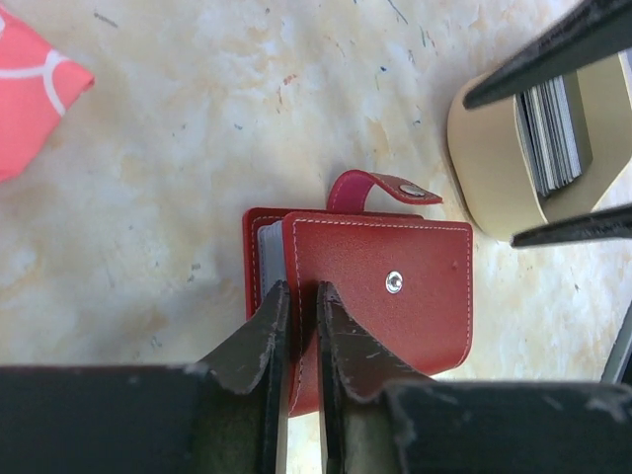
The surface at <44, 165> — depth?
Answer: The surface at <44, 165> sits about 12.1 cm away.
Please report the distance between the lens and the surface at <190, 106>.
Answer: The depth is 15.1 cm.
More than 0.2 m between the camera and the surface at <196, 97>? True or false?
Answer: False.
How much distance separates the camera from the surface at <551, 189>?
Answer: It's about 28.6 cm away.
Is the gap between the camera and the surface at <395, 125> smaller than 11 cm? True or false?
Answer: False.
